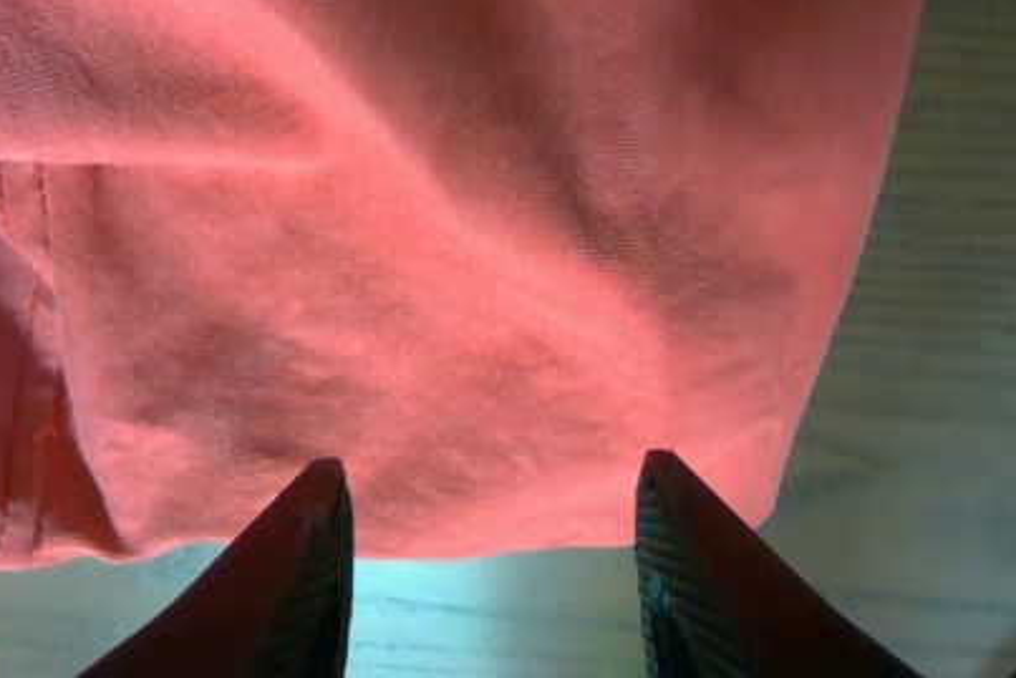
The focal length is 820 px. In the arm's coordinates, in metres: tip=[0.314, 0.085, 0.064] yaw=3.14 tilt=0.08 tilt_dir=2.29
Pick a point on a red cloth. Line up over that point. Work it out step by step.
Red cloth: at (258, 233)
Where the gripper would land: (470, 212)
Gap right in the picture ≈ -0.039 m
Gap up in the picture ≈ 0.003 m
Picture right, in the arm's axes = (cos(yaw), sin(yaw)) = (cos(3.14), sin(3.14)) = (-1.000, 0.002)
Picture up, in the arm's axes = (-sin(yaw), cos(yaw)) = (-0.002, -1.000)
Move = gap right × picture right + gap up × picture up = -0.039 × (-1.000, 0.002) + 0.003 × (-0.002, -1.000) = (0.039, -0.003) m
Goal = tip + move = (0.314, 0.085) + (0.039, -0.003) = (0.353, 0.082) m
Distance to move = √(0.039² + (-0.003)²) = 0.039 m
Lined up before the move (within 0.02 m)? 0.039 ≥ 0.02, so no
